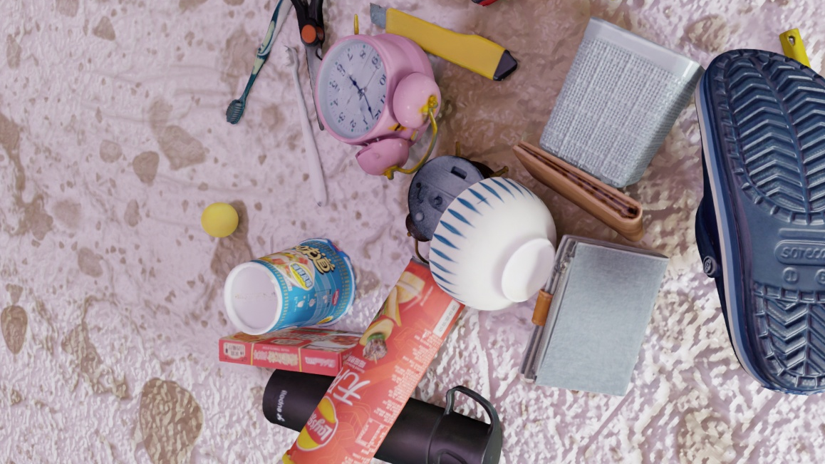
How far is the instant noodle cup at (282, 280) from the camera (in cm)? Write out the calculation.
Opposite edges: (226, 314), (352, 268)
Real size ≈ 13.7 cm
Size in the image = √((352 − 226)² + (314 − 268)²) = 134 px
Focal length ≈ 650 px
Distance = focal length × real size ÷ size in the image = 650 × 13.7 ÷ 134 = 66.5 cm
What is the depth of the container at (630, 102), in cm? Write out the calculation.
Opposite edges: (650, 41), (590, 175)
Real size ≈ 12.0 cm
Size in the image = √((650 − 590)² + (175 − 41)²) = 147 px
Distance = focal length × real size ÷ size in the image = 650 × 12.0 ÷ 147 = 53.1 cm
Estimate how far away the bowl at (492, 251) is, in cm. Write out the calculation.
Opposite edges: (492, 177), (491, 310)
Real size ≈ 11.3 cm
Size in the image = √((492 − 491)² + (310 − 177)²) = 133 px
Distance = focal length × real size ÷ size in the image = 650 × 11.3 ÷ 133 = 55.2 cm
